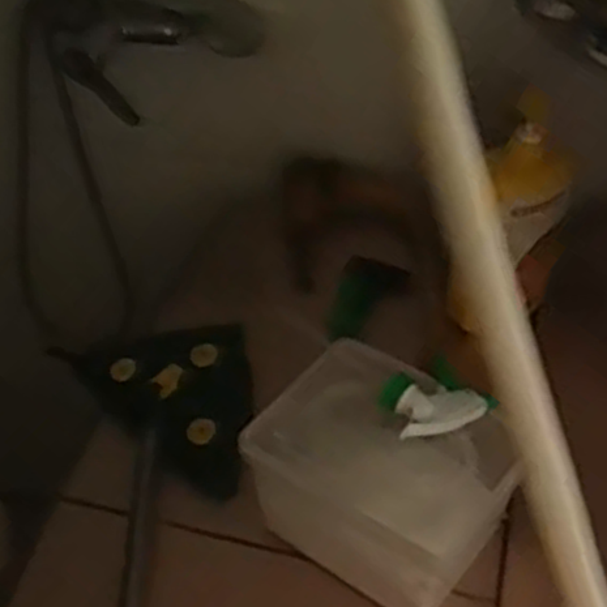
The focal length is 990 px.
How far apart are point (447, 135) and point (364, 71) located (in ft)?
3.268

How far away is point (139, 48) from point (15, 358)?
0.656 meters

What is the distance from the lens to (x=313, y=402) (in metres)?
0.773

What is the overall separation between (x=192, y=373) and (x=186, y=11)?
39.1 cm

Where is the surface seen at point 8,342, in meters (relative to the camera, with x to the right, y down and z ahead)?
(-0.474, 0.062, 1.545)

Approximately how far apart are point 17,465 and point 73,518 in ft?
3.007

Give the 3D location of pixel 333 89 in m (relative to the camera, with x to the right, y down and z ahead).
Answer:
(0.032, -0.240, 1.125)

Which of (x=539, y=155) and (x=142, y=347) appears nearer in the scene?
(x=539, y=155)

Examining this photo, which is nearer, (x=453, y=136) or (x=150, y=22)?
(x=453, y=136)

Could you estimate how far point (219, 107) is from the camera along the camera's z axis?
1.176 meters

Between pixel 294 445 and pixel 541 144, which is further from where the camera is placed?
pixel 541 144

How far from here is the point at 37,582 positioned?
0.792 meters

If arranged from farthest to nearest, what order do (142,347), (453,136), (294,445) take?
(142,347) → (294,445) → (453,136)

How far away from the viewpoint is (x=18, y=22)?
112.1 centimetres

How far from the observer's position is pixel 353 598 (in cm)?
79.5

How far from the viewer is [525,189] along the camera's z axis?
3.018ft

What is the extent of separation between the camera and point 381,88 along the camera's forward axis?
3.665 feet

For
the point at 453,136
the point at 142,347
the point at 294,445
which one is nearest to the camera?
the point at 453,136

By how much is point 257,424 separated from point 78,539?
0.182m

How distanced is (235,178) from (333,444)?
0.547 metres

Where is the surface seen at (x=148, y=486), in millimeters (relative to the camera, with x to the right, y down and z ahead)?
(-139, 164, 869)

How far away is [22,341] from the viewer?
5.130 ft

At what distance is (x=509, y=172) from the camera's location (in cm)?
92.5
